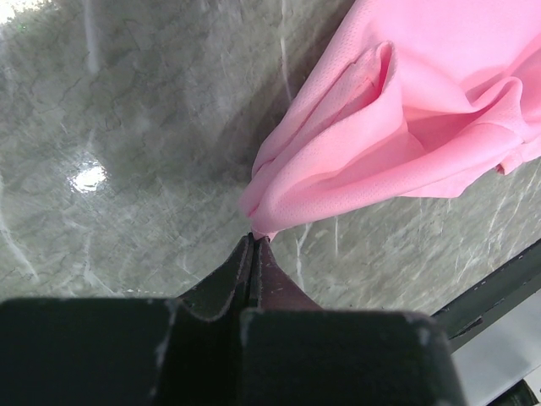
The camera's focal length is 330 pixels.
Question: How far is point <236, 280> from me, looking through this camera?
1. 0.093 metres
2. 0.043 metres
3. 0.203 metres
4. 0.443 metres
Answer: 1.

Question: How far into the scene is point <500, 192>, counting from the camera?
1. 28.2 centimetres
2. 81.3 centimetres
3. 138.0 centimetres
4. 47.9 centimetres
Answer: 1.

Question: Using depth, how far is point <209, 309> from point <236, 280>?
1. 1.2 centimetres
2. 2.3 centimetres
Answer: 2.

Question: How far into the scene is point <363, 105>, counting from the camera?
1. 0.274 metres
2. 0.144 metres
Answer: 2.

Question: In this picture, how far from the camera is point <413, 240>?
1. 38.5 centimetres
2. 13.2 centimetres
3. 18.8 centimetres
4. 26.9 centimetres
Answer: 4.

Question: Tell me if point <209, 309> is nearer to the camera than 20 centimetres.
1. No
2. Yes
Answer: 2.

